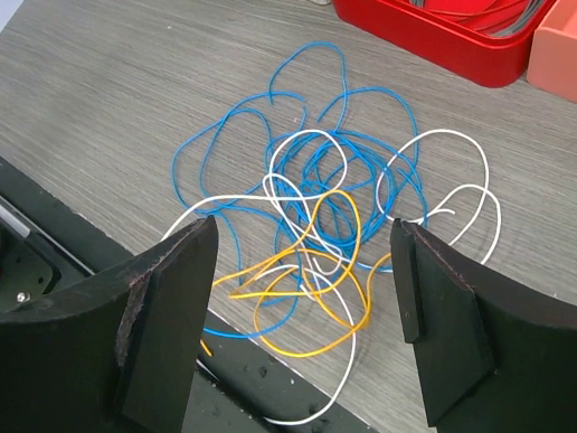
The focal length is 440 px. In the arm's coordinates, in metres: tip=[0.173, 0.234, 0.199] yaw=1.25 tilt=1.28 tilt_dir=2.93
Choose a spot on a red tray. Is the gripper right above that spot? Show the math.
Red tray: pixel (491, 60)
Where the gripper would land: (397, 299)
Gap right in the image ≈ 0.084 m
Gap up in the image ≈ 0.156 m
Image right, in the arm's axes = (cos(yaw), sin(yaw)) = (cos(1.25), sin(1.25)) = (0.315, 0.949)
Image up, in the arm's axes = (-sin(yaw), cos(yaw)) = (-0.949, 0.315)
Move = gap right × image right + gap up × image up = 0.084 × (0.315, 0.949) + 0.156 × (-0.949, 0.315) = (-0.122, 0.129) m
New position = tip + move = (0.173, 0.234) + (-0.122, 0.129) = (0.051, 0.363) m
Distance to move = √((-0.122)² + 0.129²) = 0.178 m
Lined up (within 0.02 m)? 0.178 ≥ 0.02, so no
